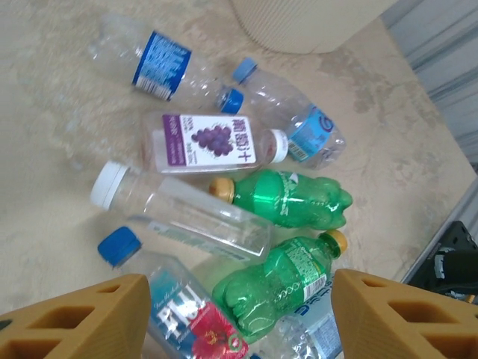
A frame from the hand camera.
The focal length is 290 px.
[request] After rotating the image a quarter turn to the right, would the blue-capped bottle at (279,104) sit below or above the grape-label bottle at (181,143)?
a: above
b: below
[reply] b
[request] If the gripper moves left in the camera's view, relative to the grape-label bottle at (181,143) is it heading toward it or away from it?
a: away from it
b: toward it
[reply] b
